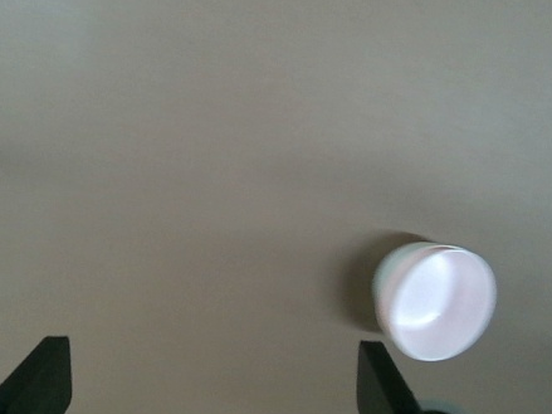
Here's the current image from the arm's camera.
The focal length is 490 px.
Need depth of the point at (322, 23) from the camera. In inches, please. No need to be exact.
Looks like 19 in.
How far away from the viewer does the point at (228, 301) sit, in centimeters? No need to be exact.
It's roughly 52 cm from the lens.
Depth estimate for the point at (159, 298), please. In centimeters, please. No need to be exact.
It's roughly 51 cm from the lens.
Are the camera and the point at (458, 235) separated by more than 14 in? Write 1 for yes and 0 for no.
1
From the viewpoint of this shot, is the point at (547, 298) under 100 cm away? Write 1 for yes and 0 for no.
1
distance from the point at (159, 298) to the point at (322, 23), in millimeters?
Straight line: 326 mm.
